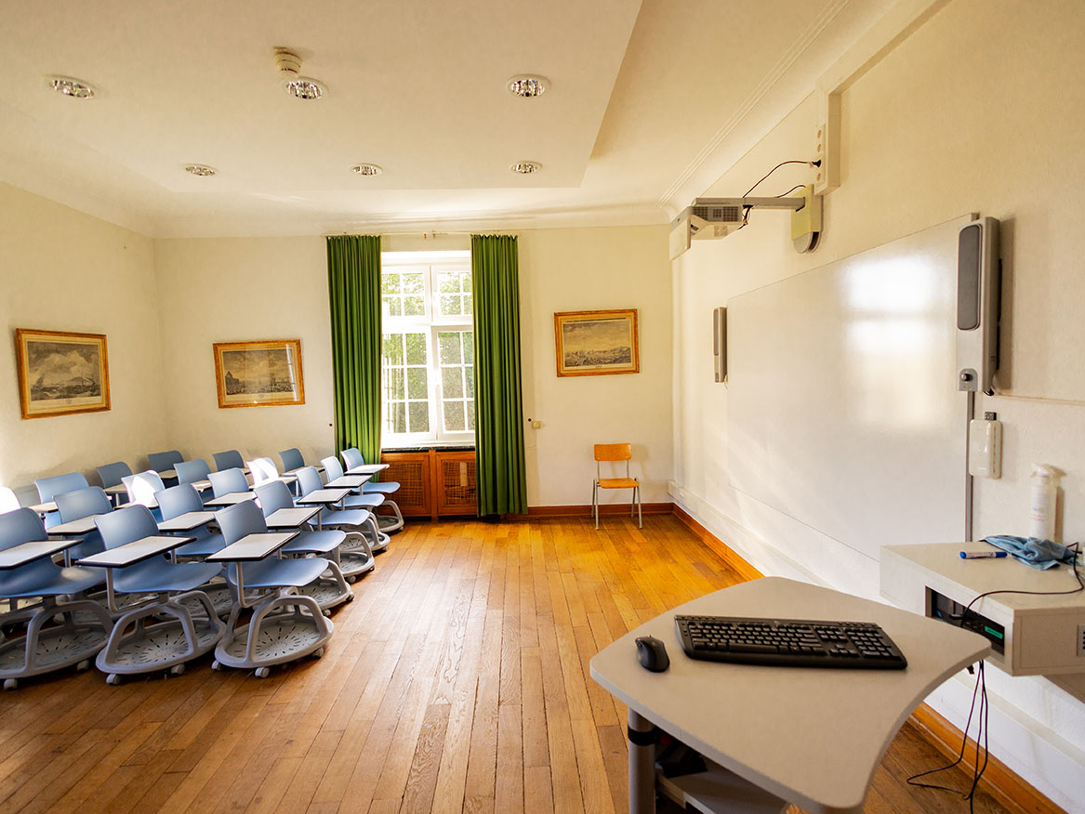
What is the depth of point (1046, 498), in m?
1.691
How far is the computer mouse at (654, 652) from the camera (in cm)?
126.7
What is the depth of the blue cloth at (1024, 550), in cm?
164.1
